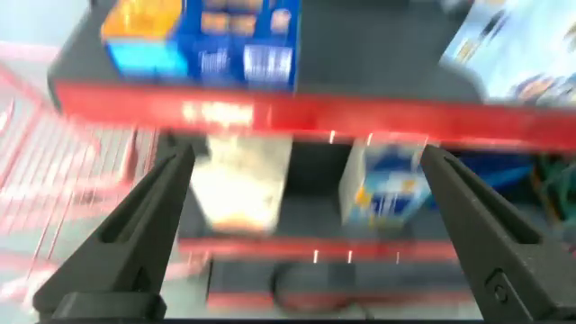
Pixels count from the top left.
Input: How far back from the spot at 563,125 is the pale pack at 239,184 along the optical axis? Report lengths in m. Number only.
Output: 0.228
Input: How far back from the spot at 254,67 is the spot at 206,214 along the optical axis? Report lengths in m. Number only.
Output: 0.369
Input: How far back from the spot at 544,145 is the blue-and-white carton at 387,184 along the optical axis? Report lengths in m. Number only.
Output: 0.211
